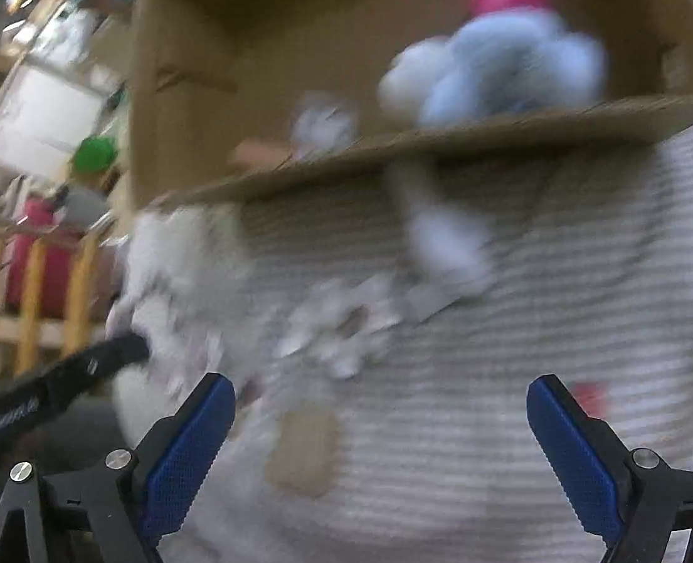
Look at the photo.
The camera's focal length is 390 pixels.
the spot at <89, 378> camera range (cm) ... 14
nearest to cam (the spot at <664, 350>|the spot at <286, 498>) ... spot at <664, 350>
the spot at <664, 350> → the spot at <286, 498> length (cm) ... 20
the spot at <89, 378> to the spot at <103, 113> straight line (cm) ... 286
